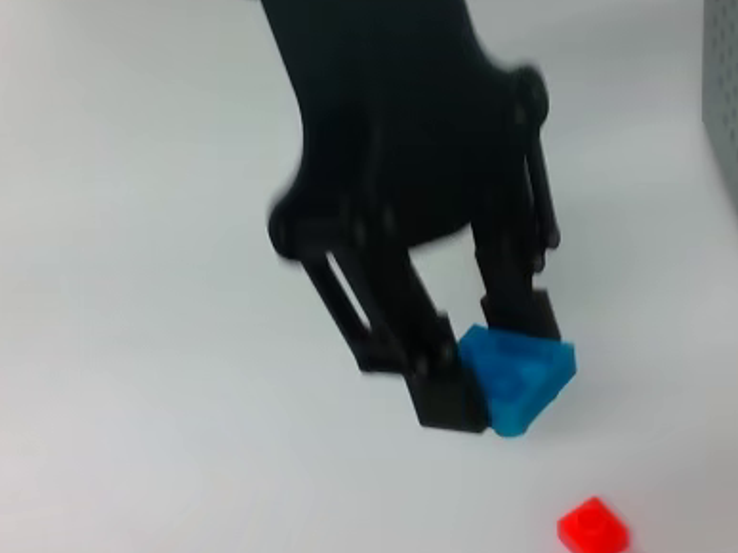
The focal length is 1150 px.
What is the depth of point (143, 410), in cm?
43.6
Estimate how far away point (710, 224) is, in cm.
45.4
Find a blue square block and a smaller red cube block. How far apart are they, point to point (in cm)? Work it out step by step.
Blue square block: at (523, 372), depth ≈ 35.1 cm
Smaller red cube block: at (595, 534), depth ≈ 35.6 cm
Difference across the image ≈ 5.5 cm
Depth difference = 35.6 - 35.1 = 0.5 cm
Distance = √(difference across the image² + depth difference²) = √(5.5² + 0.5²) = 5.5 cm
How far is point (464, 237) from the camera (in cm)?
47.5
